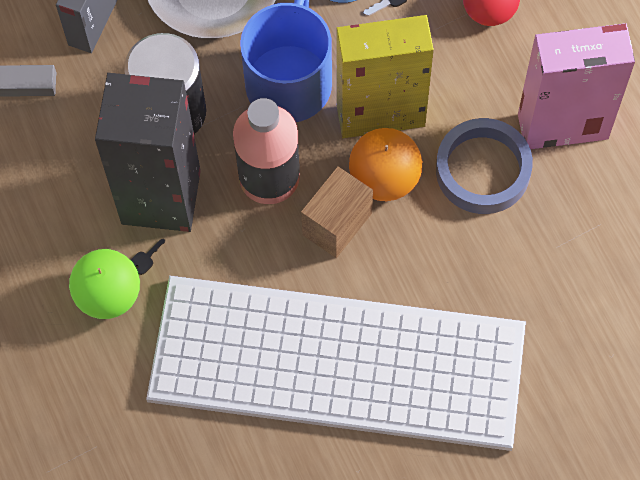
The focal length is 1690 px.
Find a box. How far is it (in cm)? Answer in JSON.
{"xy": [575, 85], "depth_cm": 163.3}
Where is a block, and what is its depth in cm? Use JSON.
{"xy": [337, 212], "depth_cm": 166.9}
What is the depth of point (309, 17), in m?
1.73
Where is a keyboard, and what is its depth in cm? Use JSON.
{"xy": [338, 362], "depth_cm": 165.8}
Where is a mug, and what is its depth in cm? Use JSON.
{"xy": [288, 56], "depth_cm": 179.9}
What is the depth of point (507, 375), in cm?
165.1
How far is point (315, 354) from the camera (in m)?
1.66
